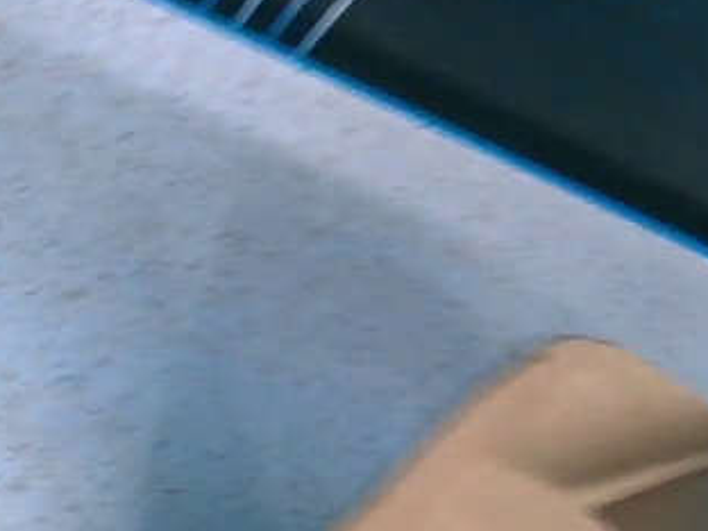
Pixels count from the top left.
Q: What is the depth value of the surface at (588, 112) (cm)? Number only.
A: 50.7
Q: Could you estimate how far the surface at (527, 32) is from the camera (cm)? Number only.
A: 45.5
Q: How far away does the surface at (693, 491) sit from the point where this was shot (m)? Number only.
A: 0.235
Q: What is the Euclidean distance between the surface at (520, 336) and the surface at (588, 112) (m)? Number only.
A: 0.141
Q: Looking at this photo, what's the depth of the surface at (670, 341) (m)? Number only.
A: 0.523
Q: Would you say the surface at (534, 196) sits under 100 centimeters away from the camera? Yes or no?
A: Yes.
